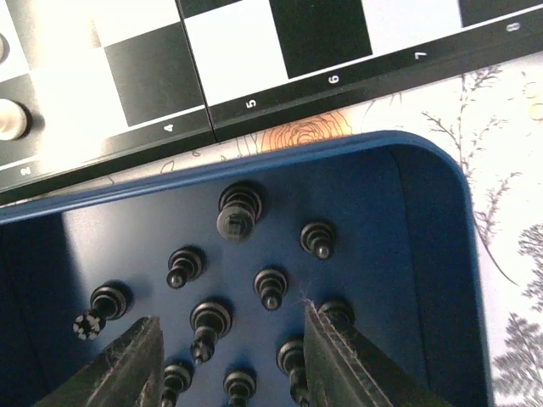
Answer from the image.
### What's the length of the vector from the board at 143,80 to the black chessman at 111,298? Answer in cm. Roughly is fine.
10 cm

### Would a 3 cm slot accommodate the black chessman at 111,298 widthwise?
Yes

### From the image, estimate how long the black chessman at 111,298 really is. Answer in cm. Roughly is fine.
3 cm

